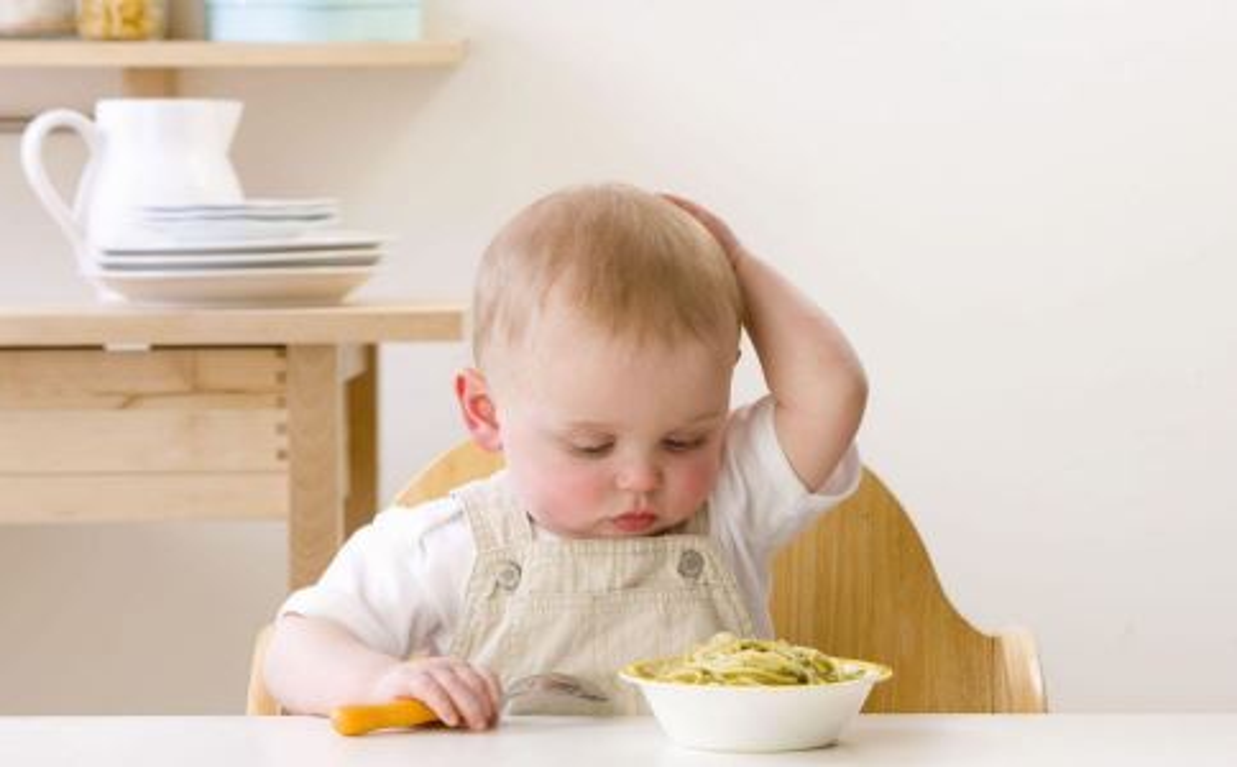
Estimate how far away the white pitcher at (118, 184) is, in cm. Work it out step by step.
Endpoints: (26, 180), (240, 180)
True size ≈ 15.7 cm
Size in the image = 240 − 26 = 214 px
Focal length ≈ 3510 px
Distance = focal length × true size / size in the image = 3510 × 15.7 / 214 = 257.5 cm
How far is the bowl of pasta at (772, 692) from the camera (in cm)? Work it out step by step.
Endpoints: (621, 673), (874, 687)
True size ≈ 10.2 cm
Size in the image = √((874 − 621)² + (687 − 673)²) = 253 px
Distance = focal length × true size / size in the image = 3510 × 10.2 / 253 = 141.5 cm
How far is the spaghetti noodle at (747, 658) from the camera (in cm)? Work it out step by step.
Endpoints: (630, 665), (869, 664)
True size ≈ 9.9 cm
Size in the image = √((869 − 630)² + (665 − 664)²) = 239 px
Distance = focal length × true size / size in the image = 3510 × 9.9 / 239 = 145.4 cm
